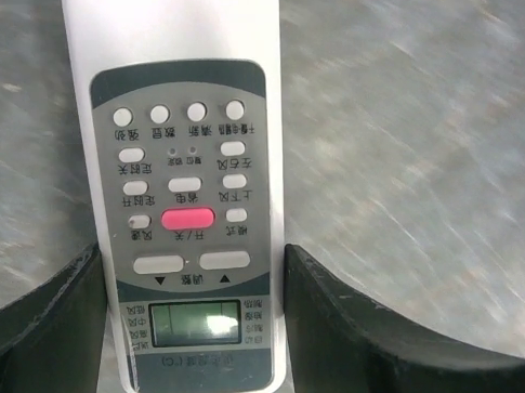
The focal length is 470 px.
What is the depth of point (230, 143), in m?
0.124
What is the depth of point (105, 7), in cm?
11.2
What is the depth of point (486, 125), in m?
0.150
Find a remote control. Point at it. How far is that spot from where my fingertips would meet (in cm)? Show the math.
Where the fingertips would meet: pixel (196, 256), depth ≈ 14.9 cm
Remote control: pixel (170, 7), depth ≈ 11.3 cm
Ahead = object depth − fingertip depth = 11.3 − 14.9 = -3.6 cm
Right of the fingertips ≈ -0.6 cm
Down from the fingertips ≈ -6.5 cm
Straight-line distance = √(ahead² + right² + down²) = √((-3.6)² + (-0.6)² + (-6.5)²) = 7.5 cm
